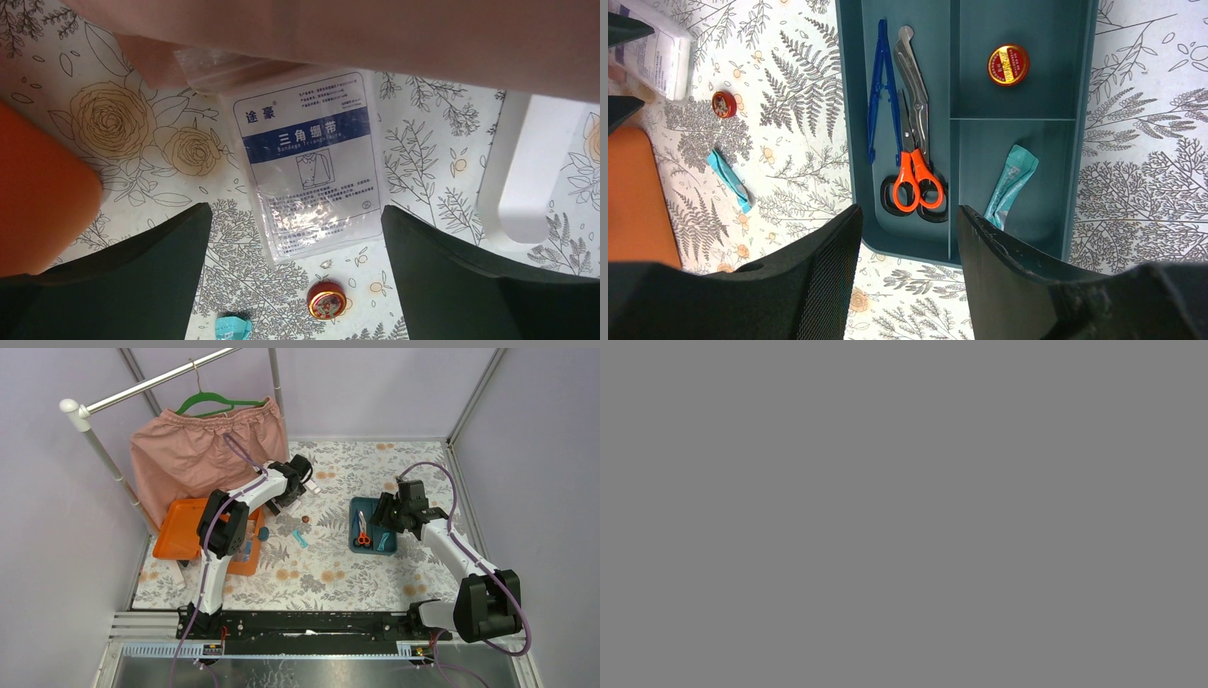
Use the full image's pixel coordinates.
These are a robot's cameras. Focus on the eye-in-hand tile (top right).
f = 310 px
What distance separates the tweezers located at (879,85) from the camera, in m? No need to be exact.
That's 0.23 m.
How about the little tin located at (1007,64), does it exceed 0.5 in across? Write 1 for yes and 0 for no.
1
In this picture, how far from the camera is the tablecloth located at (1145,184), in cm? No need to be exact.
About 19 cm from the camera.
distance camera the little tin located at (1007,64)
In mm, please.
About 192 mm from the camera.
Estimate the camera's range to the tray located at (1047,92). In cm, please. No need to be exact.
Around 19 cm.
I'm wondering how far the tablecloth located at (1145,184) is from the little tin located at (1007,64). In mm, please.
~114 mm
